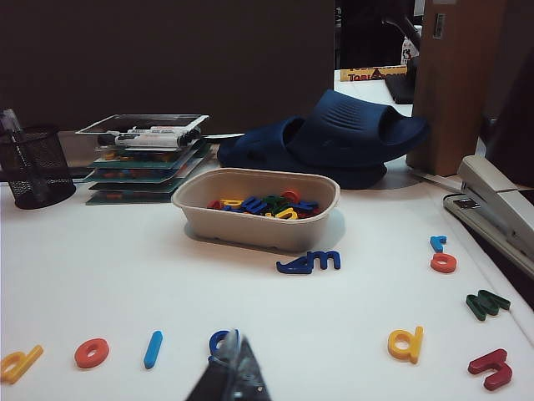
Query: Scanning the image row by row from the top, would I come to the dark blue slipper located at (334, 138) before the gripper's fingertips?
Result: yes
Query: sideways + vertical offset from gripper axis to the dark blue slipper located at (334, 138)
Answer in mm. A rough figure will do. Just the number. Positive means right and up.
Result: (83, -112)
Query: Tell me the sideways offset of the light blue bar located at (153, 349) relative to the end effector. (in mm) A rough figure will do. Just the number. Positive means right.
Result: -86
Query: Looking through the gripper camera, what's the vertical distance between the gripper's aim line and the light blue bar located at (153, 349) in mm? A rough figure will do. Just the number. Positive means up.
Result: -172
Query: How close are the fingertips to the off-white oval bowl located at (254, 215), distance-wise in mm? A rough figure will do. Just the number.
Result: 289
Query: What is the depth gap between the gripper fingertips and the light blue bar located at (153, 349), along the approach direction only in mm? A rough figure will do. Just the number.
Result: 127
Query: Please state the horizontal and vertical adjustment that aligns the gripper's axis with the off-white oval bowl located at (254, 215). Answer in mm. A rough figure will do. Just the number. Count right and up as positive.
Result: (-15, -134)
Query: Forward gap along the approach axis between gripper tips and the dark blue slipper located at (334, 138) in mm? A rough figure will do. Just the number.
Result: 410
